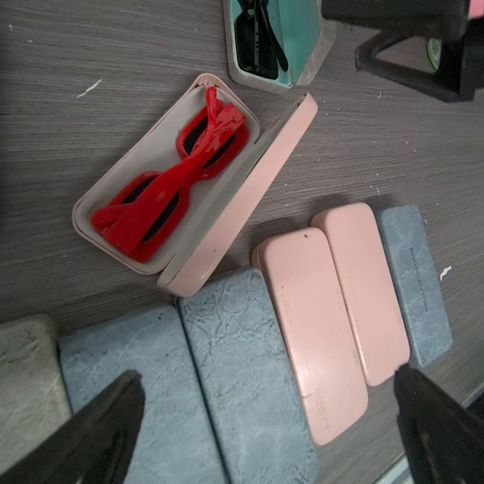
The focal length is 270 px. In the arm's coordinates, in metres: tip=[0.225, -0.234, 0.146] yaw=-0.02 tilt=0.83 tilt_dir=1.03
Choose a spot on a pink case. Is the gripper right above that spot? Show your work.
Pink case: pixel (348, 224)
Spot straight below the gripper: (195, 346)
Error right in the image ~ 0.144 m
Error up in the image ~ 0.095 m
Image right, in the arm's axes = (cos(yaw), sin(yaw)) = (cos(-0.02), sin(-0.02)) = (1.000, -0.020)
Image up, in the arm's axes = (-sin(yaw), cos(yaw)) = (0.020, 1.000)
Move = error right * image right + error up * image up = 0.144 * (1.000, -0.020) + 0.095 * (0.020, 1.000) = (0.146, 0.092) m
Target = tip + move = (0.225, -0.234) + (0.146, 0.092) = (0.371, -0.142) m
Length of the move = sqrt(0.146**2 + 0.092**2) = 0.173 m
Lined up (within 0.02 m)? 0.173 >= 0.02, so no
